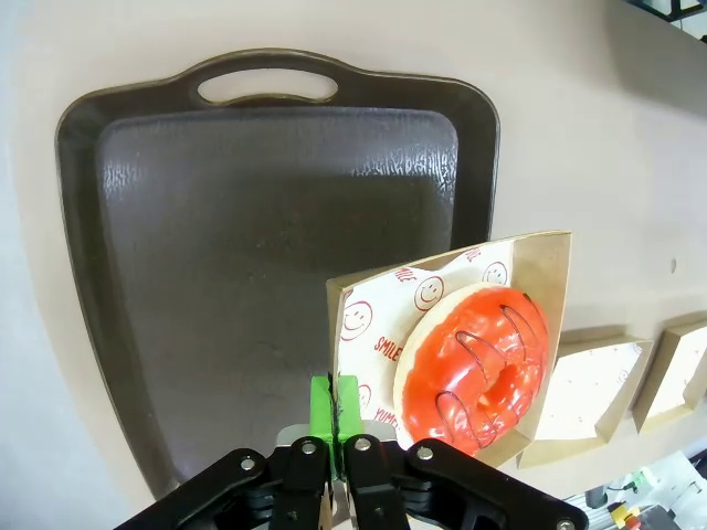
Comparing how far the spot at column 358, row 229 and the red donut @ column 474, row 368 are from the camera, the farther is the spot at column 358, row 229.
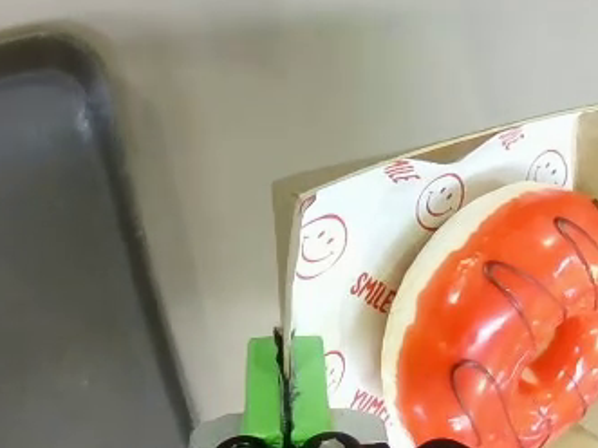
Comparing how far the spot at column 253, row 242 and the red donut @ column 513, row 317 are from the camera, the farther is the spot at column 253, row 242.
